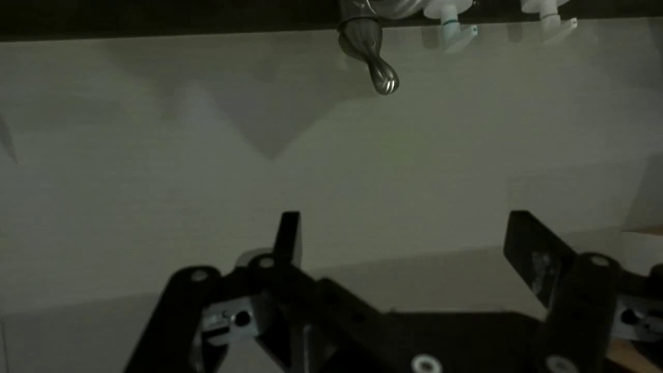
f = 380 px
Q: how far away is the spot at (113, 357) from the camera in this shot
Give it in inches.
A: 18 in
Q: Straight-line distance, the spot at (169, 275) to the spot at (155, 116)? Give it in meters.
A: 0.20 m
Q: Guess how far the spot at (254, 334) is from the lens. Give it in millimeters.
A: 116 mm
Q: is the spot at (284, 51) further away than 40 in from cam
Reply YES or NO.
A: NO
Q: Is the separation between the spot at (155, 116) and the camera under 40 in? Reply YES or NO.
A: YES
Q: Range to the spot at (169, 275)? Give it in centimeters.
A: 48 cm
